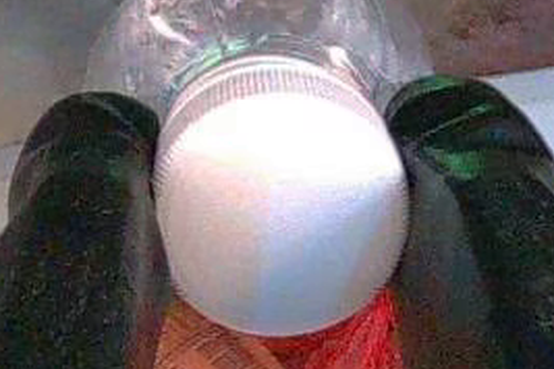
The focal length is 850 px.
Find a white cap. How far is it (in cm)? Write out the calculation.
Location: (279, 173)
Edge pixels: (281, 59), (281, 334)
Size in pixels = 334 - 59 = 275 px
True size ~ 2.9 cm
Depth = focal length * true size / size in pixels = 850 * 2.9 / 275 = 9.0 cm
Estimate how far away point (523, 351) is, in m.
0.06
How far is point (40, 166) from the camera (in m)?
0.08
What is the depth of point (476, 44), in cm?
25.4
